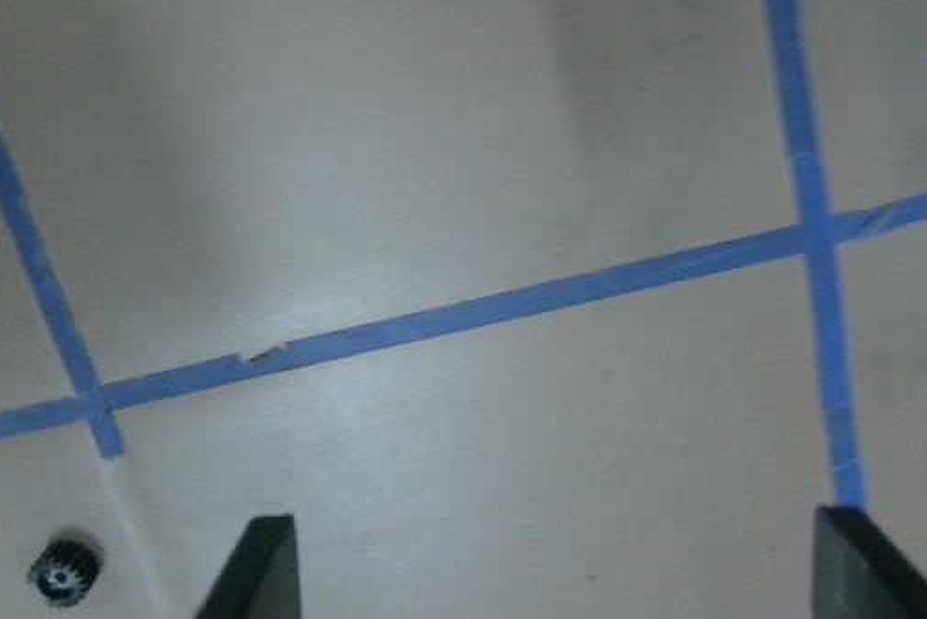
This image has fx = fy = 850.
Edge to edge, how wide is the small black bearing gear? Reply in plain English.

That'd be about 0.024 m.

